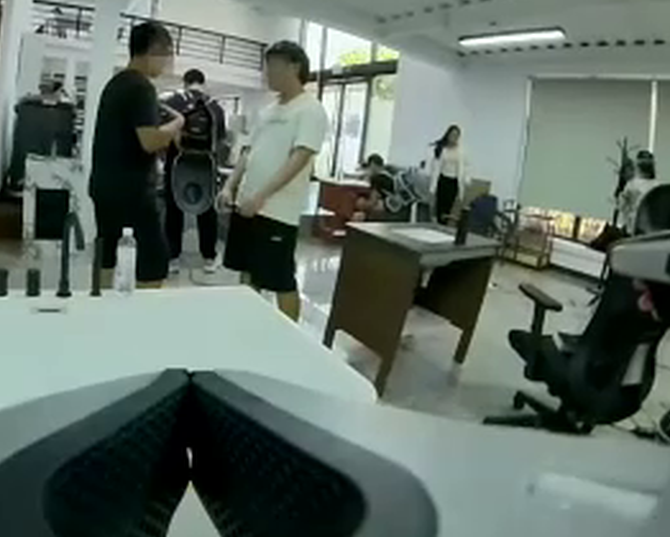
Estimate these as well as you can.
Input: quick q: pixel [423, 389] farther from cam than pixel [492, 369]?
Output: No
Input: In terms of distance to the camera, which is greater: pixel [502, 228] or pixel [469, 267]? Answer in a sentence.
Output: Pixel [502, 228] is further away.
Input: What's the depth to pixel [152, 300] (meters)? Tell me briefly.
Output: About 1.21 m from the camera.
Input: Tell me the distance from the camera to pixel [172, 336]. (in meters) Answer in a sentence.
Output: I'd say 1.05 m.
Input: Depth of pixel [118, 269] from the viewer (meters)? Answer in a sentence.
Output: The camera is 1.13 m from pixel [118, 269].
